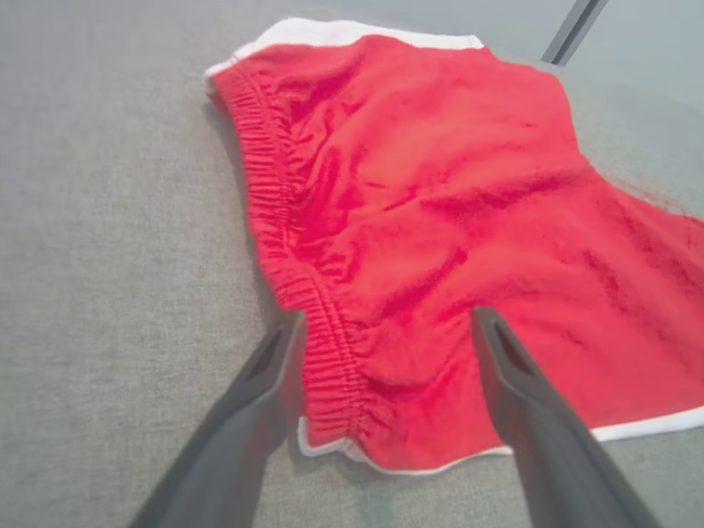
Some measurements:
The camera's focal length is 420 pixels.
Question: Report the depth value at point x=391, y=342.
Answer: 15.3 centimeters

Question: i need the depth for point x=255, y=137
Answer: 19.3 centimeters

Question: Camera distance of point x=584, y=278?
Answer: 21.9 centimeters

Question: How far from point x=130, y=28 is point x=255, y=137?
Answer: 14.5 centimeters

